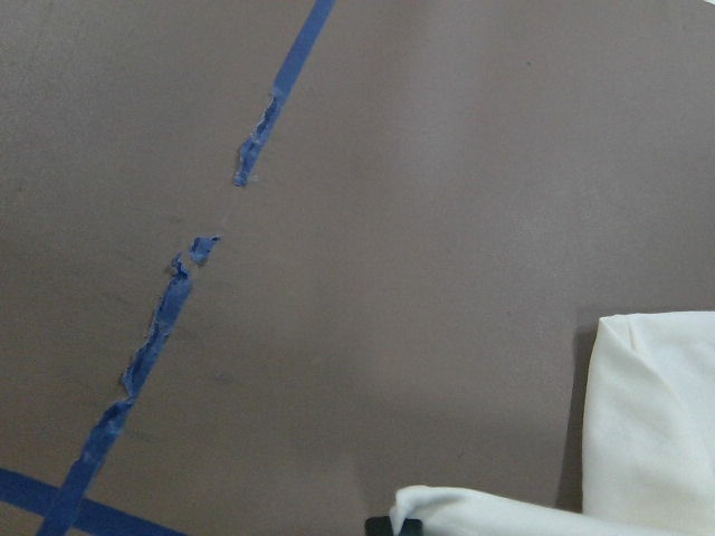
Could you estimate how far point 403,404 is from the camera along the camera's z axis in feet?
0.713

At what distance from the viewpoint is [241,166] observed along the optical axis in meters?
0.244

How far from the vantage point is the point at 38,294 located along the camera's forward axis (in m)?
0.207

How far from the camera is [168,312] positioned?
0.702ft

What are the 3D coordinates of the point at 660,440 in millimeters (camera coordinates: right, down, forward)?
(135, 76, 231)

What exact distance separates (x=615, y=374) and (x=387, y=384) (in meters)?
0.107

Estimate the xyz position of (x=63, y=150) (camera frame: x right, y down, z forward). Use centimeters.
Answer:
(-13.1, -5.4, 23.1)

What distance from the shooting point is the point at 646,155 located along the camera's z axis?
0.956 feet

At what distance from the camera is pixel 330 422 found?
0.688ft

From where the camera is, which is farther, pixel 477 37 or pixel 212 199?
pixel 477 37

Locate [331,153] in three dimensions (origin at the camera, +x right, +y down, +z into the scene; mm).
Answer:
(-13, -58, 255)

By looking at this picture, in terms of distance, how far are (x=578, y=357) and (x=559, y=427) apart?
34 millimetres

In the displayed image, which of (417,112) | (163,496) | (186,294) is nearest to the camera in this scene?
(163,496)

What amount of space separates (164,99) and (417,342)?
0.543 ft

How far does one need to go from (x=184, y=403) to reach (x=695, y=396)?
0.229 meters

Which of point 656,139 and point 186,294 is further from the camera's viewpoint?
point 656,139

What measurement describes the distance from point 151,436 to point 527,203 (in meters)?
0.203

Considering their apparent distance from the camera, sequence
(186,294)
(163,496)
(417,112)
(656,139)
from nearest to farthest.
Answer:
(163,496) → (186,294) → (417,112) → (656,139)

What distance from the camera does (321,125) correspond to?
0.852 ft

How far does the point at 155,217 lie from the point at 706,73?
1.112ft

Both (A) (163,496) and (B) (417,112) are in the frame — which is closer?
(A) (163,496)

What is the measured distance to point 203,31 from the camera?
0.878ft

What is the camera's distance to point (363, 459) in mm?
207
